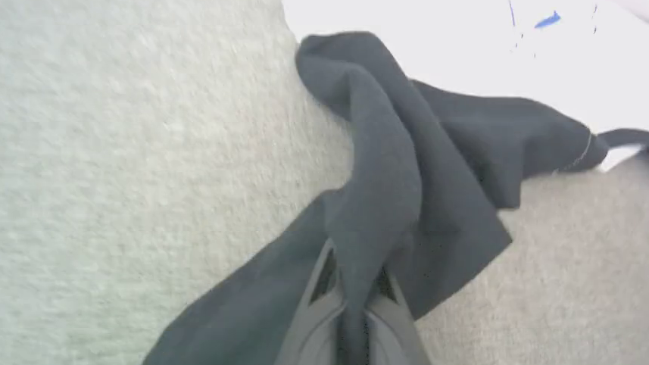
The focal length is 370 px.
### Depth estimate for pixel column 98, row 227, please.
approximately 140 millimetres

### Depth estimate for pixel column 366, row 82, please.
approximately 166 millimetres

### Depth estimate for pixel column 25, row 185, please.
approximately 141 millimetres

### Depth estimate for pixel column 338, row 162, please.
approximately 173 millimetres

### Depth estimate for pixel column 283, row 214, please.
approximately 157 millimetres

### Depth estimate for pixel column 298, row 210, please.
approximately 159 millimetres

